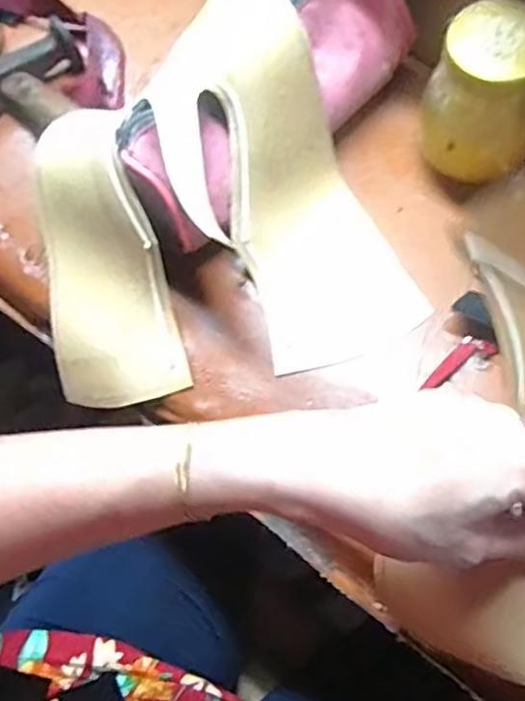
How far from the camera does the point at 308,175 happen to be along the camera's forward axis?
387 millimetres

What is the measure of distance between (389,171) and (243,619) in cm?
37.4

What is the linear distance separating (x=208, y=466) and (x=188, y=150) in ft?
0.652

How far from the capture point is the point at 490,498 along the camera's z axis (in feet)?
0.711

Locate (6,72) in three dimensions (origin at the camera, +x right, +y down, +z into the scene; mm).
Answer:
(-172, -188, 442)

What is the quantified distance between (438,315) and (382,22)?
0.602 ft

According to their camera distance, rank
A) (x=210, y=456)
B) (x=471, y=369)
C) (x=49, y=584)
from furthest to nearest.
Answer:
(x=49, y=584), (x=471, y=369), (x=210, y=456)

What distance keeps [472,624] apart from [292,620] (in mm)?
263

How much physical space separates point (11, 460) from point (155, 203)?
0.530ft

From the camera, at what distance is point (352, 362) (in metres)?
0.362

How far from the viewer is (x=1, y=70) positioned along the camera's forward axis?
17.39 inches

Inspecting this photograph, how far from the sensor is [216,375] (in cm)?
36.9

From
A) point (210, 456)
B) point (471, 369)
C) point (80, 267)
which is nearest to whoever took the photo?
point (210, 456)

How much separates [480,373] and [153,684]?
0.293 m

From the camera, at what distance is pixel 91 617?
477 mm

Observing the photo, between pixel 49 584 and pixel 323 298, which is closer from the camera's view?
pixel 323 298

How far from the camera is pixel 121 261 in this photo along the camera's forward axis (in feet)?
1.230

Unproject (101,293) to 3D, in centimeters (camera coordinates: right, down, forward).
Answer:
(-9.6, -3.4, 38.7)

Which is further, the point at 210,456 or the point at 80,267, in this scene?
the point at 80,267

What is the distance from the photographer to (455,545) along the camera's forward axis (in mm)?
222

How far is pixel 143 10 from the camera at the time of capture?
47.4 centimetres

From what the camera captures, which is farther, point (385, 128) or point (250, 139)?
point (385, 128)

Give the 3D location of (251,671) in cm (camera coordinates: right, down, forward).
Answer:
(-0.8, 26.3, 51.0)
